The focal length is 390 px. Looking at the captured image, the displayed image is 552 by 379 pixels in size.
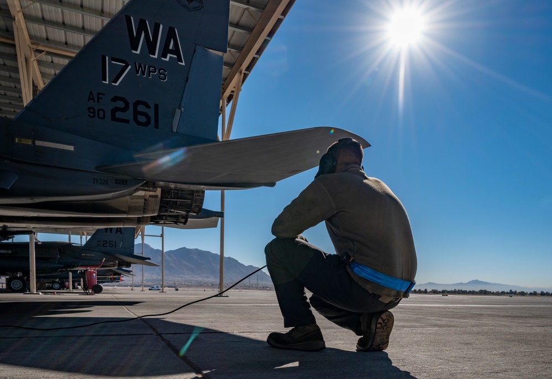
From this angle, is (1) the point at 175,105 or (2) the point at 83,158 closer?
(2) the point at 83,158

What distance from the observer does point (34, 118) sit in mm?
4652

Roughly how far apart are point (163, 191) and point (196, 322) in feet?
7.23

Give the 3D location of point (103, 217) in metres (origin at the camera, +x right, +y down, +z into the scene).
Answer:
(-2.47, 0.40, 5.54)

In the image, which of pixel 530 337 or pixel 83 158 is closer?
pixel 530 337

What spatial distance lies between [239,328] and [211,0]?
4664mm

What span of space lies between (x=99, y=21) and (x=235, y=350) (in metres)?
11.6

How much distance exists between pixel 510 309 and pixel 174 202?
20.6ft

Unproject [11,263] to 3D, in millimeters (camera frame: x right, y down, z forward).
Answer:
(-12241, 3406, 17891)

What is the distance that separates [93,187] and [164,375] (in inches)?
141

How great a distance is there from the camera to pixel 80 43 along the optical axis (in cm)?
1198

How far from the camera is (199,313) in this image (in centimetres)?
477

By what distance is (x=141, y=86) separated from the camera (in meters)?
5.41

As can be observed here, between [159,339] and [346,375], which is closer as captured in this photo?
[346,375]

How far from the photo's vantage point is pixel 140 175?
4770 mm

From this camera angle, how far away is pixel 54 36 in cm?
1173

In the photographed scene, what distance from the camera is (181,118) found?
5.64 m

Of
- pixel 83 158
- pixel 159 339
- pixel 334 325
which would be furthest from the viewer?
pixel 83 158

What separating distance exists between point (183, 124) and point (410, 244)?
4.22 meters

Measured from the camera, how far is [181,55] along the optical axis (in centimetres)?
564

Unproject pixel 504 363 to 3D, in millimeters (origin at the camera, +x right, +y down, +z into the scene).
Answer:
(1228, 934, 2072)

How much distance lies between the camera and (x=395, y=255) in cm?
217

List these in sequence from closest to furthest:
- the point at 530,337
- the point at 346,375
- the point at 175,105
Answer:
the point at 346,375 < the point at 530,337 < the point at 175,105
